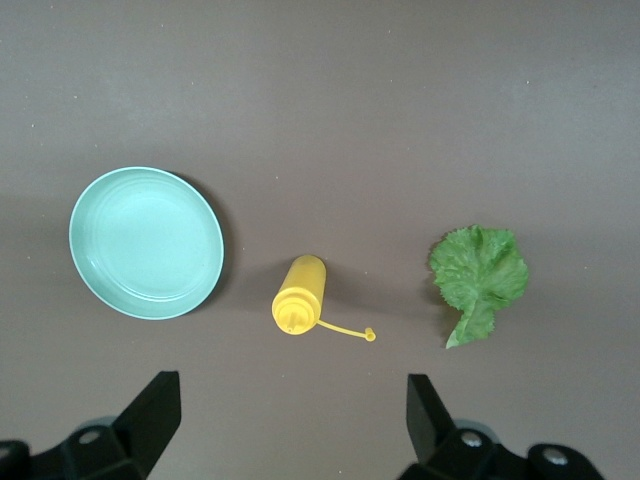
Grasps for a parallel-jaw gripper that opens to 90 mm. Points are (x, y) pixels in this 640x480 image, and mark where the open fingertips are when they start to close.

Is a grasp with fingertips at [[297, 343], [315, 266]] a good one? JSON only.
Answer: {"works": true}

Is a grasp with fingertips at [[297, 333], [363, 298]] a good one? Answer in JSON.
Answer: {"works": false, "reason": "slips"}

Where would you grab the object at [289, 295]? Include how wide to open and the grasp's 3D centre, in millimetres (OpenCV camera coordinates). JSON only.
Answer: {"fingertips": [[267, 322], [330, 283]], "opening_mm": 77, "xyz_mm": [-24, 62, 388]}

